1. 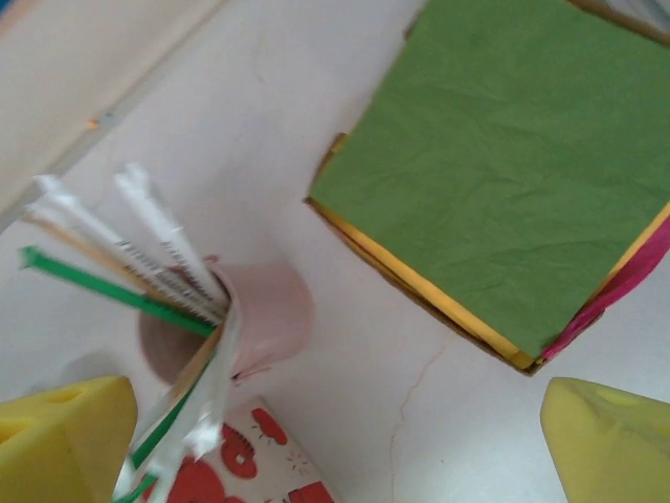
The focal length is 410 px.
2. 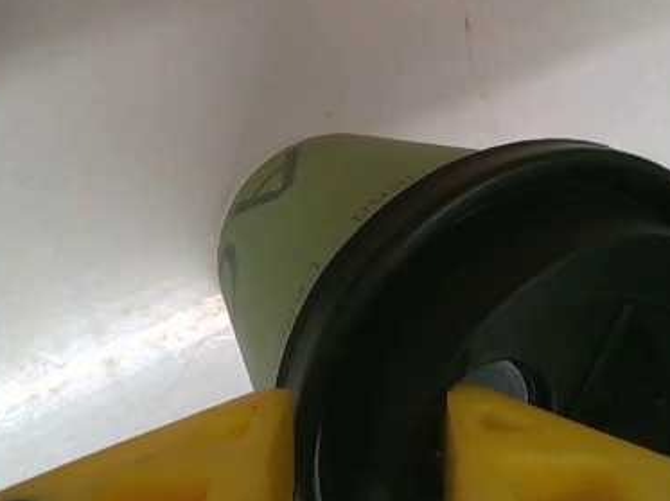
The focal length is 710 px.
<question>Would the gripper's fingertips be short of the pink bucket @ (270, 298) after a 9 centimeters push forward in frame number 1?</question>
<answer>Yes</answer>
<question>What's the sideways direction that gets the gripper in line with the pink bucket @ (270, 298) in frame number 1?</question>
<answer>Left</answer>
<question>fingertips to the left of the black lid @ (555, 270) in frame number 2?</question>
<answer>Yes</answer>
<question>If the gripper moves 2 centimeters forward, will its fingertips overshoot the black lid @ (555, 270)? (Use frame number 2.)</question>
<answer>Yes</answer>
